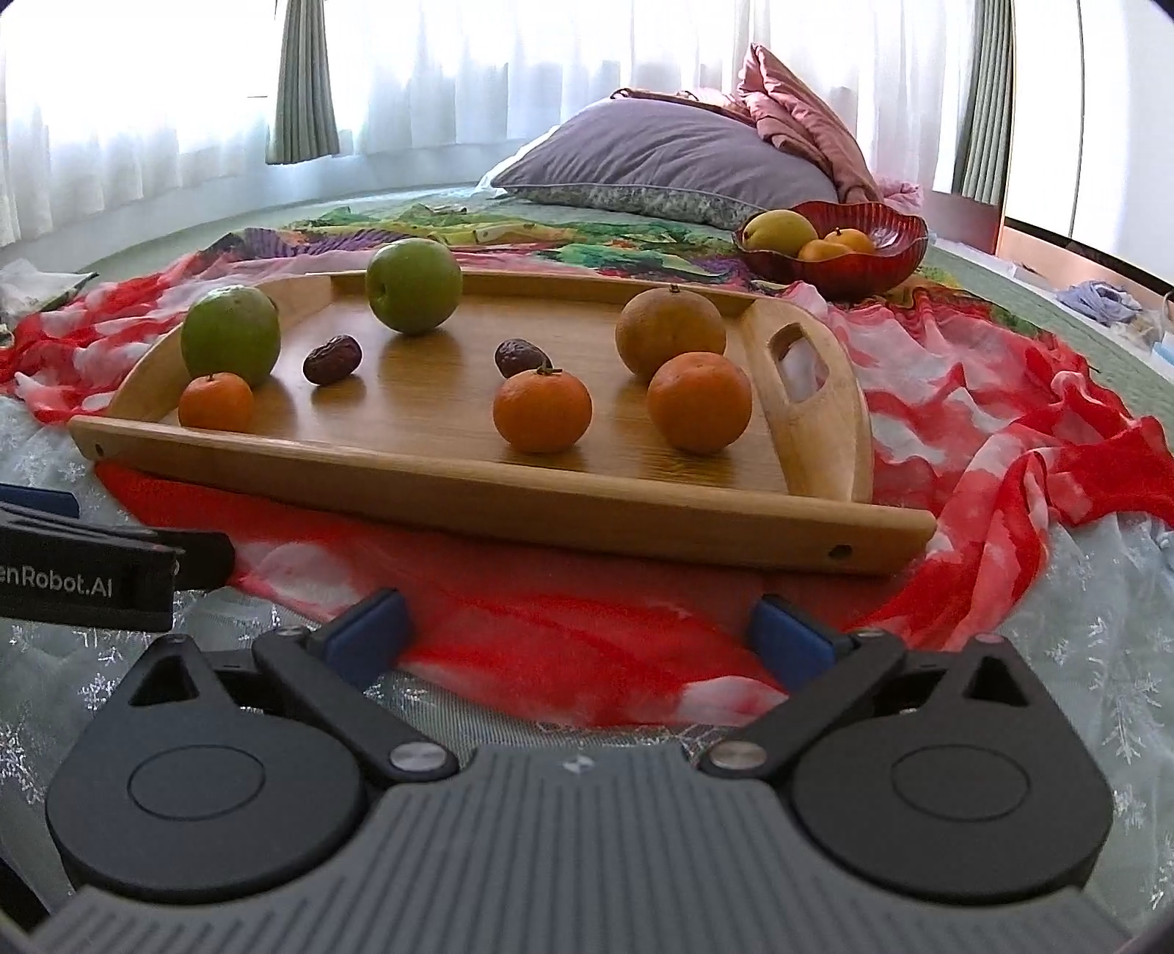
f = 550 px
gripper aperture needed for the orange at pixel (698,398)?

3.9 centimeters

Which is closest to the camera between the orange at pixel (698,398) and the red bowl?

The orange

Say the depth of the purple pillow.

87.5 centimeters

